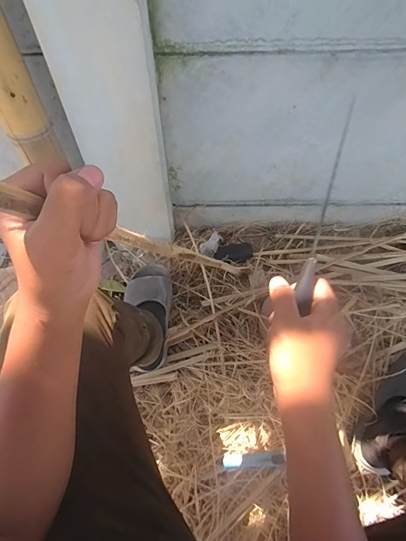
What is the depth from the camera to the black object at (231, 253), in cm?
100.2
